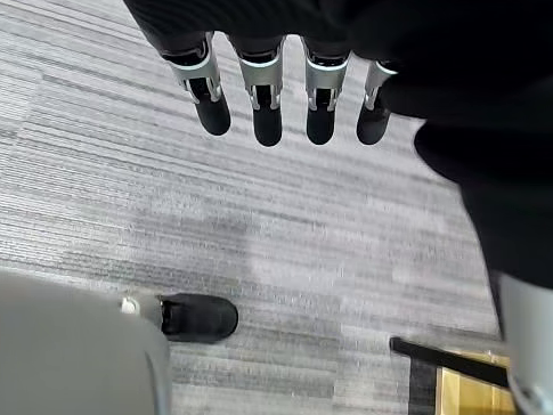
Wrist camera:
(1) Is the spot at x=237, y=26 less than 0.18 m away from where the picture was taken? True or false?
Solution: True
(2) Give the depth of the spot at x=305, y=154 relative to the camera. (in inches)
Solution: 24.2 in
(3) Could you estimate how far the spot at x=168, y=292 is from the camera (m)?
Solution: 0.524 m
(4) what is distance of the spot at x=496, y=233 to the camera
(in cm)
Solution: 6.4 cm
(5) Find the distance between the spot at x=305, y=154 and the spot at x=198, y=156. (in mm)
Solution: 179 mm
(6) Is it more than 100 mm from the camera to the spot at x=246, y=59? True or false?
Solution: True
